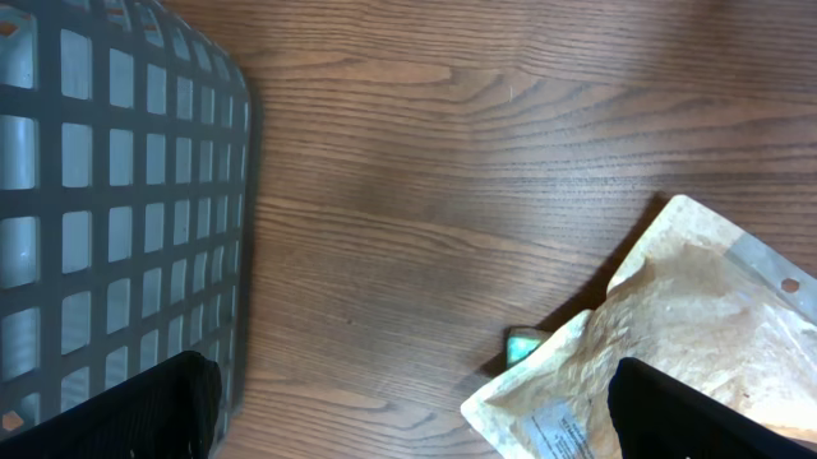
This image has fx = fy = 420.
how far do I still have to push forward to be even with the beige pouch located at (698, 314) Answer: approximately 12.1 centimetres
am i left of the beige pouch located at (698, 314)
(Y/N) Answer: Y
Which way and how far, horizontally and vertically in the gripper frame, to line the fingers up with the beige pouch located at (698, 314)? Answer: 16.7 centimetres right, then 7.5 centimetres down
